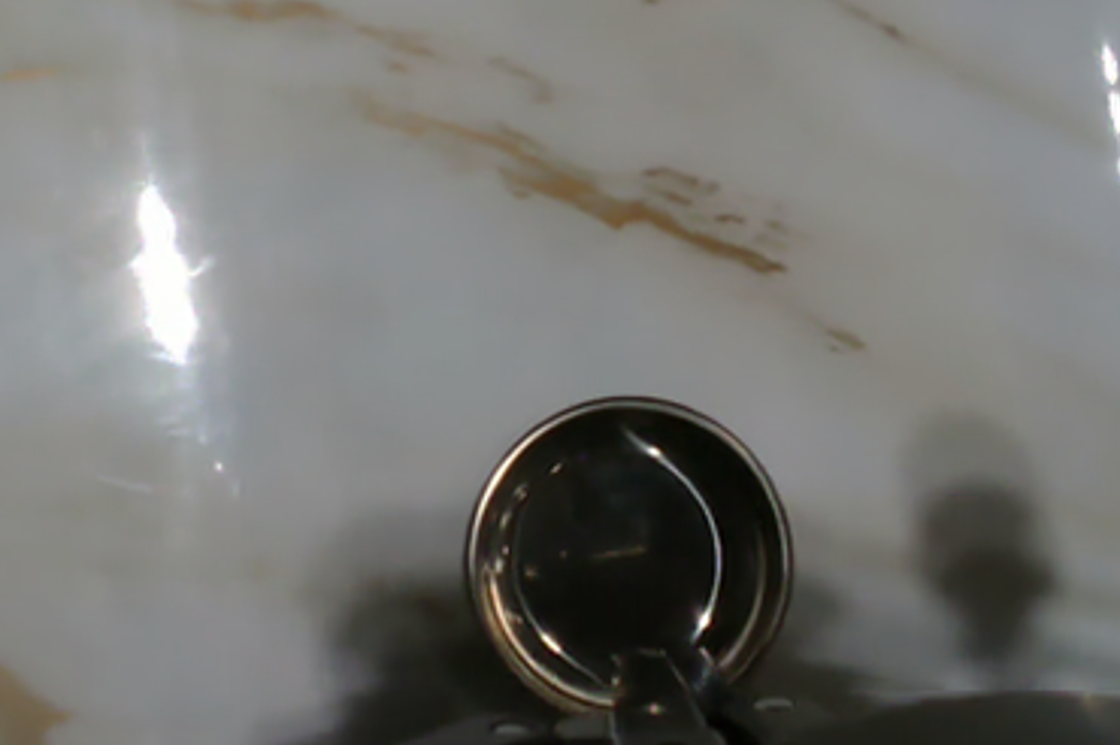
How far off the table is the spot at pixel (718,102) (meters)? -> 0.000
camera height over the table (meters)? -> 0.256
